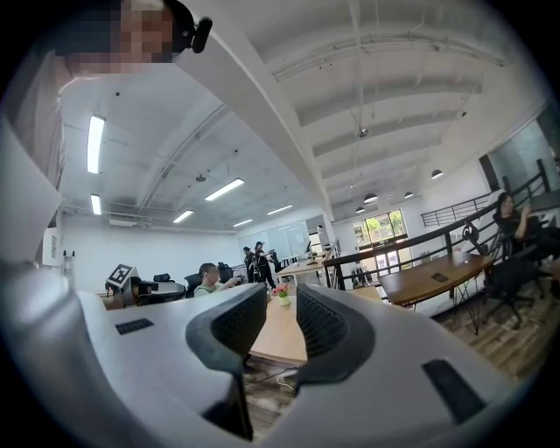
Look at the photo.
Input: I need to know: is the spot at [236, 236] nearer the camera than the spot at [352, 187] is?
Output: nope
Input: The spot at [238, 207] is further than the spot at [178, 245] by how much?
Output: 5.7 feet
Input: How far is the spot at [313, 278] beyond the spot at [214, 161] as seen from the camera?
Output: 3.8 feet
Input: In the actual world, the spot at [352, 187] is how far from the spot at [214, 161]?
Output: 18.5 feet
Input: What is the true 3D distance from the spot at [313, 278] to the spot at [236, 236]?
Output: 16.8 feet
